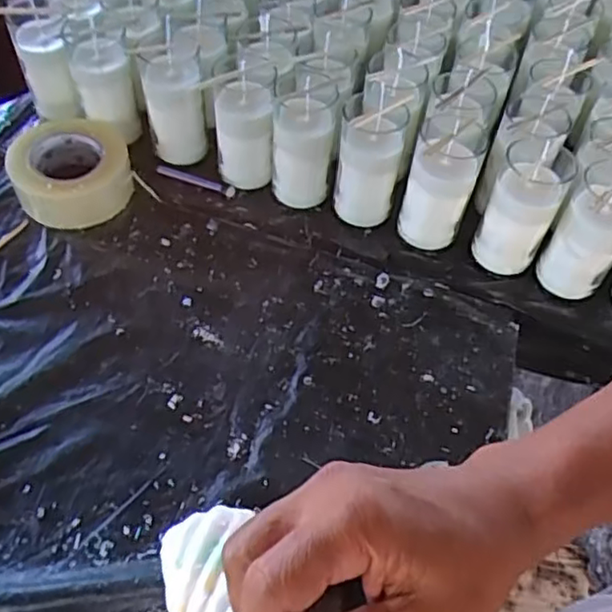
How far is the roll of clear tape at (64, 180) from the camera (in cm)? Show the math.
Endpoints: (6, 172), (131, 172)
Physical span ~ 13.9 cm
Span in pixels = 131 - 6 = 125 px
Focal length ~ 640 px
Distance from the camera = focal length * physical span / span in pixels = 640 * 13.9 / 125 = 71.2 cm
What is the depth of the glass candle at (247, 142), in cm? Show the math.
Endpoints: (244, 80), (244, 190)
Physical span ~ 12.1 cm
Span in pixels = 190 - 80 = 110 px
Distance from the camera = focal length * physical span / span in pixels = 640 * 12.1 / 110 = 70.4 cm
